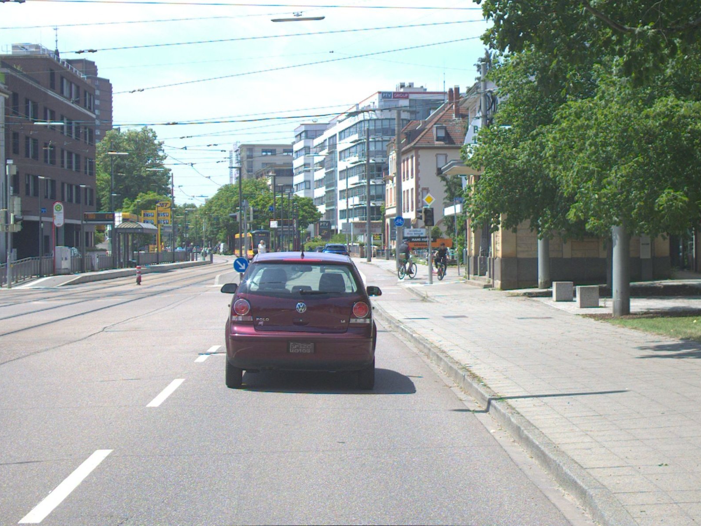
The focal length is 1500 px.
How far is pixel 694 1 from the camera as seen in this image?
21.3m

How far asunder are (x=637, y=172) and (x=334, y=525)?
843 inches

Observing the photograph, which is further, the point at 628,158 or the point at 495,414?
the point at 628,158

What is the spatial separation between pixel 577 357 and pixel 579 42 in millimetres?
3984

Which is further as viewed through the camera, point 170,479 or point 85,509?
point 170,479

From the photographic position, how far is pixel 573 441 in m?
11.1

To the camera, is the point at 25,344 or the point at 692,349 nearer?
the point at 692,349

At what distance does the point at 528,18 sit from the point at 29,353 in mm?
9124

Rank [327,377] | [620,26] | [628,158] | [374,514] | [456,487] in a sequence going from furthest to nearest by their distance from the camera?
[628,158], [620,26], [327,377], [456,487], [374,514]

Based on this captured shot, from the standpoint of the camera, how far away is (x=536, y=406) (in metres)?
13.7

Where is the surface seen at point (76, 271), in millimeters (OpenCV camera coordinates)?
(-13598, 416, 74486)

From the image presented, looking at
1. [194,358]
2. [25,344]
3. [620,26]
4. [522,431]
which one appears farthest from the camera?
[25,344]

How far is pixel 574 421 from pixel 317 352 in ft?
11.9

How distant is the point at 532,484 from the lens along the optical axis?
9860 millimetres

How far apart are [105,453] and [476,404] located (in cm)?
508

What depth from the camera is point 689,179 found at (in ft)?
105

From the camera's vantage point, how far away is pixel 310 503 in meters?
9.03

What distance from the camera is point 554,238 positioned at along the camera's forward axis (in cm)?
4091

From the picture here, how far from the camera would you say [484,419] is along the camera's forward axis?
13.7 m

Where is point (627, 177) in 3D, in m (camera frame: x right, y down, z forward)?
(5.25, -1.60, 28.47)

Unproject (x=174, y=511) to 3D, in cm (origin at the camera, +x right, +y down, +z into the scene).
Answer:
(-103, 144, 873)

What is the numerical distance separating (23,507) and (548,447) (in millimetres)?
3979

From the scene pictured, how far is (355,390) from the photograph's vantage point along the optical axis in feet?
53.6
